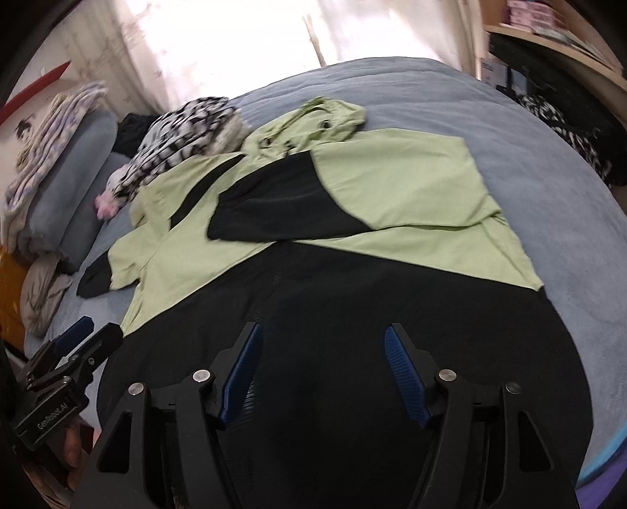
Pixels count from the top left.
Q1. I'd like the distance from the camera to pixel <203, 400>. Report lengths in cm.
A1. The depth is 6.4 cm.

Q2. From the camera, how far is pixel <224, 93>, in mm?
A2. About 1509 mm from the camera.

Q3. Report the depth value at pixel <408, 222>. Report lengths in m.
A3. Its depth is about 0.317 m.

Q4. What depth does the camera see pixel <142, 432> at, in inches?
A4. Around 1.7 in.

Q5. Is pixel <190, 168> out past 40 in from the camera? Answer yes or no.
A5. No.

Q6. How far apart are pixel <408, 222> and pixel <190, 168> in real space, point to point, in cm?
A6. Around 58.5 cm.

